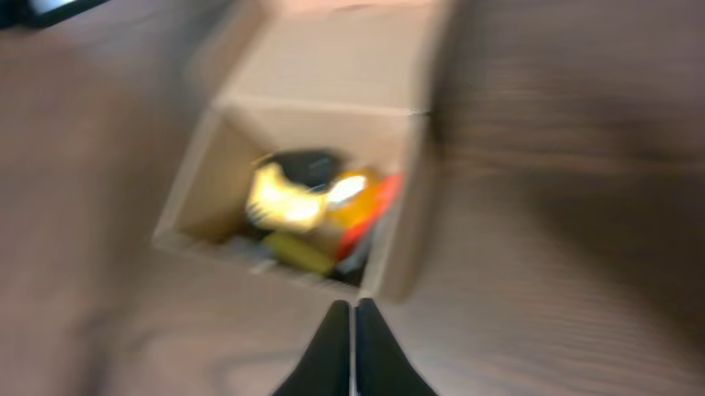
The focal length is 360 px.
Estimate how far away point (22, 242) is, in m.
0.51
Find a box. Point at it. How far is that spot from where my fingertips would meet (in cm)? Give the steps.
Where the fingertips would meet: pixel (348, 327), depth ≈ 9.5 cm
Box: pixel (324, 80), depth ≈ 30.4 cm
Ahead = object depth - fingertip depth = 30.4 - 9.5 = 20.9 cm
Right of the fingertips ≈ -2.1 cm
Down from the fingertips ≈ -13.3 cm
Distance = sqrt(ahead^2 + right^2 + down^2) = sqrt(20.9^2 + (-2.1)^2 + (-13.3)^2) = 24.9 cm
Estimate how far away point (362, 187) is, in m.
0.32
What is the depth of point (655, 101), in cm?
30.0
